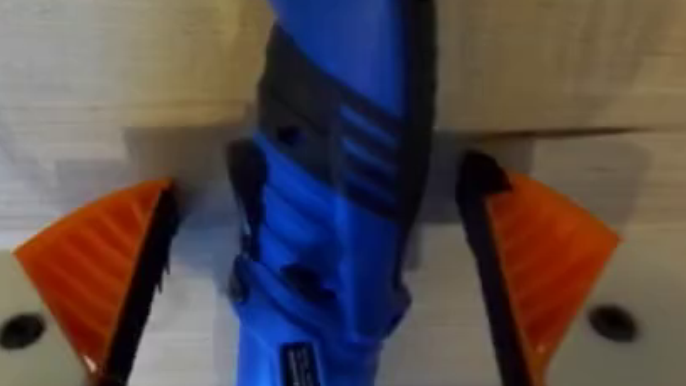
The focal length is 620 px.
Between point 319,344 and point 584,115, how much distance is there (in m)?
0.116

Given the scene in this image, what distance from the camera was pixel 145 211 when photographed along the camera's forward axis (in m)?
0.182

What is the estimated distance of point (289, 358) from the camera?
0.666ft

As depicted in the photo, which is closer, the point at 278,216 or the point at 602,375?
the point at 602,375

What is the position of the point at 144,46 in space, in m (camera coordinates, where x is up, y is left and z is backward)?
(0.045, 0.061, -0.183)

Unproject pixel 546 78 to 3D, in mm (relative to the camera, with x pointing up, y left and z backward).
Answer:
(37, -65, -203)

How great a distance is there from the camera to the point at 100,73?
185 millimetres

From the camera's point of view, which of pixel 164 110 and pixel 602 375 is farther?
pixel 164 110

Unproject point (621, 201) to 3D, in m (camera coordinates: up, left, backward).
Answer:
(-0.003, -0.101, -0.232)

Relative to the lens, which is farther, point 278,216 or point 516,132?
point 516,132

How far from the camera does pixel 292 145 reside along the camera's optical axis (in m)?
0.162

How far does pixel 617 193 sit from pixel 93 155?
0.184 m

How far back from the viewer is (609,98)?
0.696ft

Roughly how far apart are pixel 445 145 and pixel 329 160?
0.063 meters

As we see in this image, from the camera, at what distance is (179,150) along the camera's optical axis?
200 millimetres

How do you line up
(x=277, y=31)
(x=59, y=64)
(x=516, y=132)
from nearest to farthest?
(x=277, y=31), (x=59, y=64), (x=516, y=132)

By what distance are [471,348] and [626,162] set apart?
0.094m

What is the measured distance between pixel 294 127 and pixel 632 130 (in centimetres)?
12.6

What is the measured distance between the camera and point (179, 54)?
18.6 centimetres

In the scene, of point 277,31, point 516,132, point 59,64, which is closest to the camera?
point 277,31

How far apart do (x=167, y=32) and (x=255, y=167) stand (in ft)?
0.160

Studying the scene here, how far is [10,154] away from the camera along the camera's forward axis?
19.4cm

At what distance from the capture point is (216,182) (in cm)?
20.7
